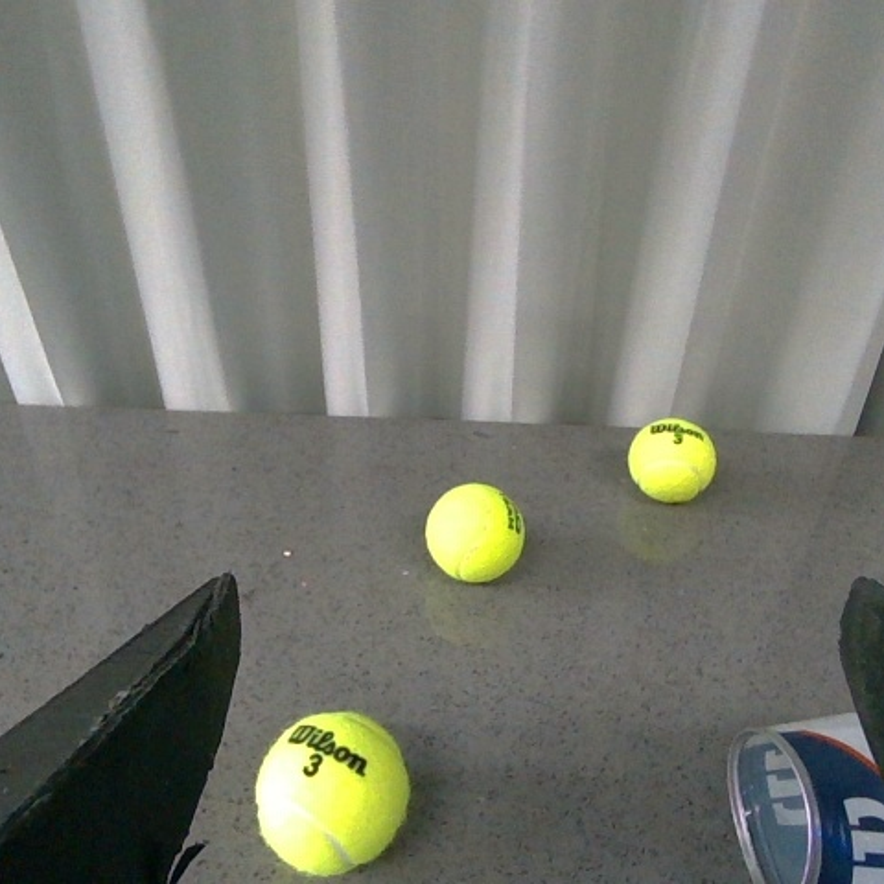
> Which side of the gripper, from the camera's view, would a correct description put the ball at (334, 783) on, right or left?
left
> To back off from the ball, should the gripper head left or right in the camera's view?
right
